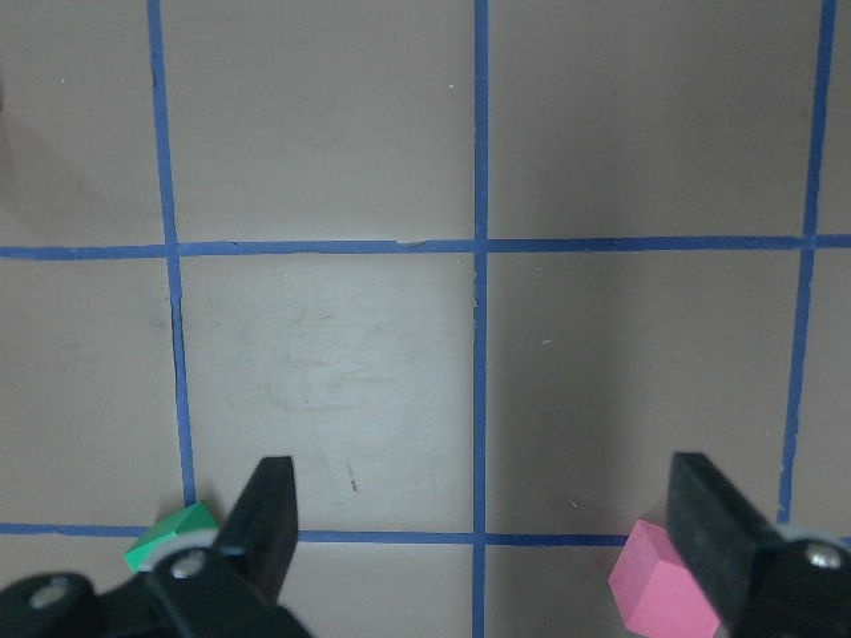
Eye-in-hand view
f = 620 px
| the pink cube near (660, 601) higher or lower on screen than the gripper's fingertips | Lower |
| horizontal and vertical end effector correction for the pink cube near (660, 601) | Right by 5.6 in; down by 8.6 in |
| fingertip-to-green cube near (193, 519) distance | 16.5 in |
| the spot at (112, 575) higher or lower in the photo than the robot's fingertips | Lower |
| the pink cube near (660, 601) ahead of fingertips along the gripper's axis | 9.6 in |
